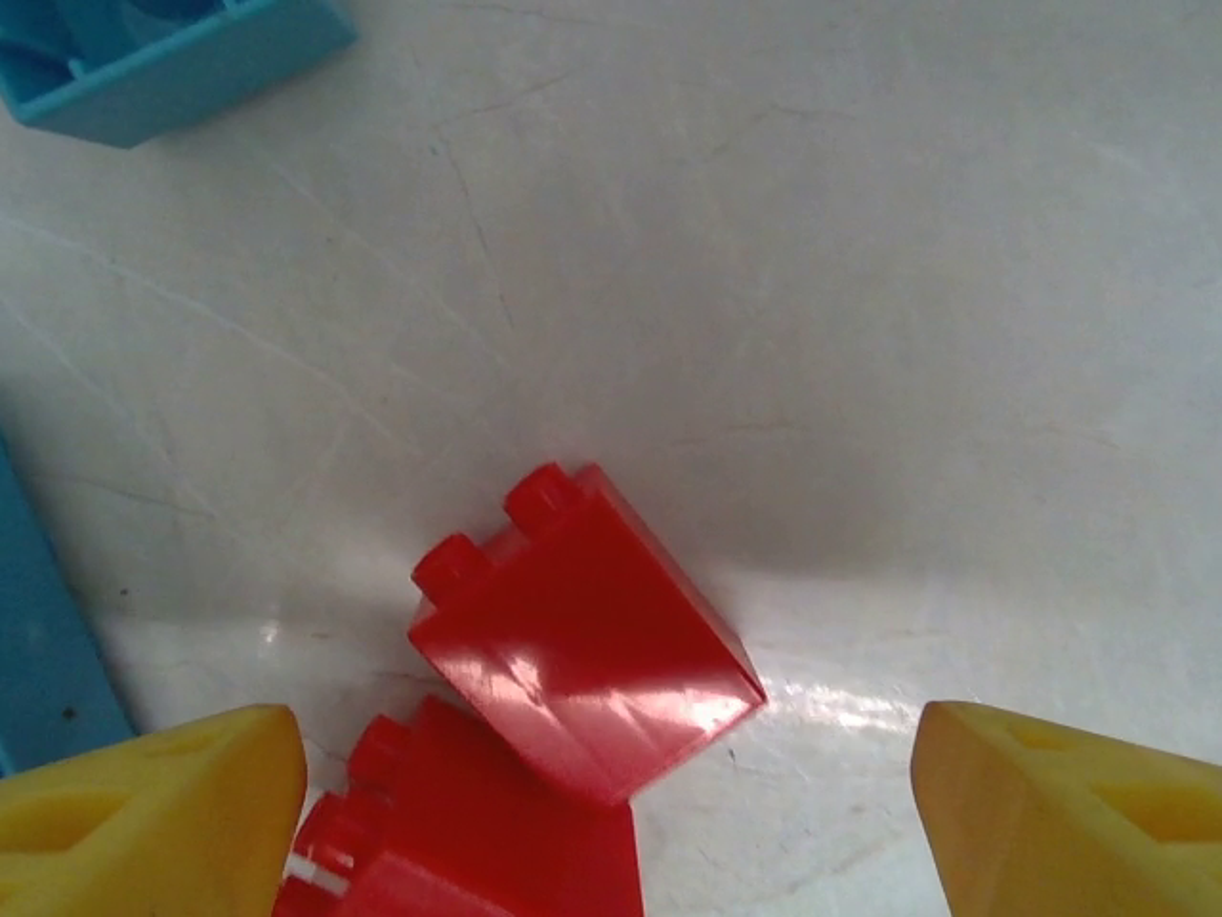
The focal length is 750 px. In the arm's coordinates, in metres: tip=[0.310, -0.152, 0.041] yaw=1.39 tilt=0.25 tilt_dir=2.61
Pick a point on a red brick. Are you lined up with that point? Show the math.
Red brick: at (583, 652)
Where the gripper would land: (602, 722)
Offset right in the image ≈ -0.003 m
Offset up in the image ≈ 0.010 m
Image right, in the arm's axes = (cos(yaw), sin(yaw)) = (cos(1.39), sin(1.39)) = (0.180, 0.984)
Image up, in the arm's axes = (-sin(yaw), cos(yaw)) = (-0.984, 0.180)
Move = offset right × image right + offset up × image up = -0.003 × (0.180, 0.984) + 0.010 × (-0.984, 0.180) = (-0.010, -0.001) m
New position = tip + move = (0.310, -0.152) + (-0.010, -0.001) = (0.300, -0.153) m
Distance to move = √((-0.010)² + (-0.001)²) = 0.010 m
Lined up (within 0.02 m)? 0.010 < 0.02, so yes
